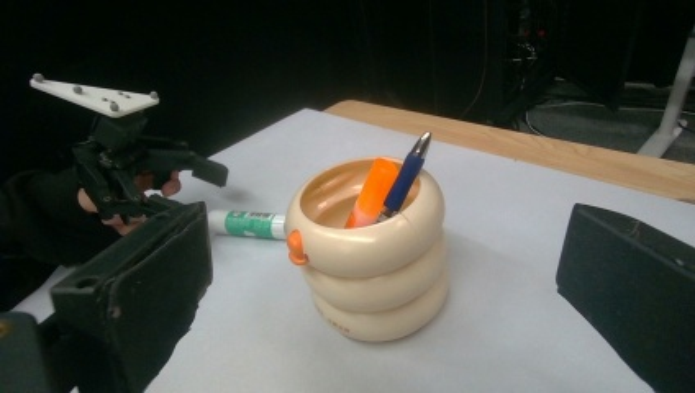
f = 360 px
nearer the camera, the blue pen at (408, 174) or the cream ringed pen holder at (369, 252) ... The cream ringed pen holder
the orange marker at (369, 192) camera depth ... 24.3 cm
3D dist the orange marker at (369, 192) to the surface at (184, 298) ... 17.6 cm
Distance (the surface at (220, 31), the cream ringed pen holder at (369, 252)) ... 104.1 cm
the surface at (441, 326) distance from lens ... 24.6 cm
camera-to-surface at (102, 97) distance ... 32.5 cm
